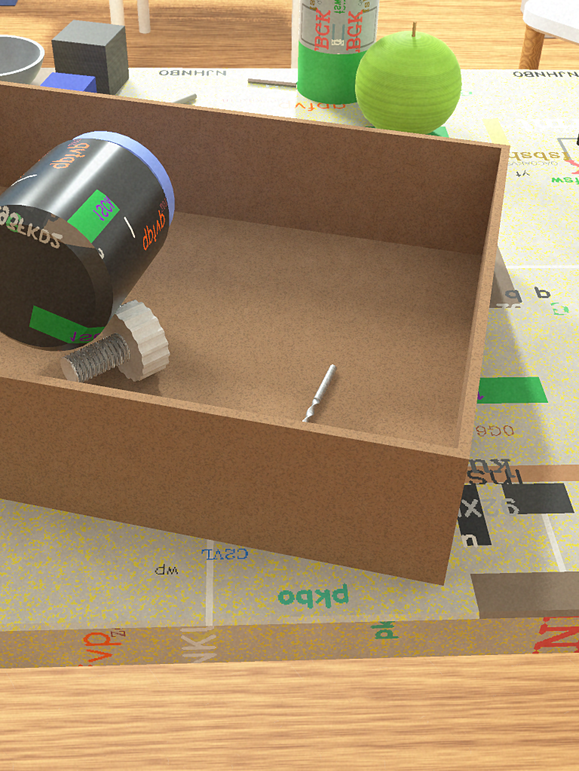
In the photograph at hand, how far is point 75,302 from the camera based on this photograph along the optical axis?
0.444m

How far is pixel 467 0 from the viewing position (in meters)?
2.695

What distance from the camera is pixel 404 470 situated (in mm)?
378

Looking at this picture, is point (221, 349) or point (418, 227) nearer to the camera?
point (221, 349)

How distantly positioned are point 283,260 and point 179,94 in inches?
9.88

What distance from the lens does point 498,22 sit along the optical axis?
257.3 centimetres

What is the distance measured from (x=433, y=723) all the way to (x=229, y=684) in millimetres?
220

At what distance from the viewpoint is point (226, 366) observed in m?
0.517

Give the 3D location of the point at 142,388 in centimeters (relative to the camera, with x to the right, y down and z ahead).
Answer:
(-7.5, 0.1, 50.2)

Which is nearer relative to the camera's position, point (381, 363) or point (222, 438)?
point (222, 438)

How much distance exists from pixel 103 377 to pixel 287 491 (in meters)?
0.151

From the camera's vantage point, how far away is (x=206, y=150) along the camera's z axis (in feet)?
1.972

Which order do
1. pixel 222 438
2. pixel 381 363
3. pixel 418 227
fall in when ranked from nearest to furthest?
pixel 222 438 → pixel 381 363 → pixel 418 227

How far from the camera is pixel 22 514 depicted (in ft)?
1.443

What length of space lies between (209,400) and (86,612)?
0.135 metres

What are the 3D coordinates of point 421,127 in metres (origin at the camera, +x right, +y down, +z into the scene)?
(0.093, -0.183, 0.701)

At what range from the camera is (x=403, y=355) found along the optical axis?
52.8cm
